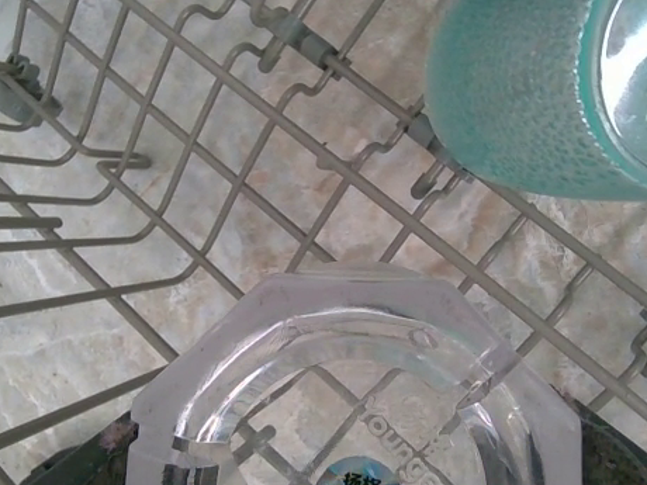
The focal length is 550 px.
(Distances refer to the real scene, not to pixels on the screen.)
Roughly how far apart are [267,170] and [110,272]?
0.11m

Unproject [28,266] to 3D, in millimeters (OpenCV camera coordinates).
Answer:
(-176, 14, 336)

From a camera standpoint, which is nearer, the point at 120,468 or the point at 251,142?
the point at 120,468

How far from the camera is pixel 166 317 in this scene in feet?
0.99

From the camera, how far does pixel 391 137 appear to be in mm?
251

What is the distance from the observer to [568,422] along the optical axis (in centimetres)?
7.9

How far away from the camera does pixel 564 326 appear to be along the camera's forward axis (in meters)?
0.23

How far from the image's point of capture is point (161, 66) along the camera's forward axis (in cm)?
29.3

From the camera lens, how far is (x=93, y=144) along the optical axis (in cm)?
31.5

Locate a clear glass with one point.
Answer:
[360, 436]

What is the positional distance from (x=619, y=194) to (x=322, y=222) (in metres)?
0.16

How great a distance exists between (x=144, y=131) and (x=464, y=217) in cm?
17.8

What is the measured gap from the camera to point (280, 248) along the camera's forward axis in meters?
0.27

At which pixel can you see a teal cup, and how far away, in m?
[615, 58], 0.102 m

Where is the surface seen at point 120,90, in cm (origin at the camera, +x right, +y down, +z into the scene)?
(-11.2, -8.4, 30.7)

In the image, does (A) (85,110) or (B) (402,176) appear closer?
(B) (402,176)

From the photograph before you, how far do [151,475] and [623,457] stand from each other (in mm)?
65

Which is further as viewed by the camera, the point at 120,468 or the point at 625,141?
the point at 625,141

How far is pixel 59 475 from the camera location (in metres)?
0.07
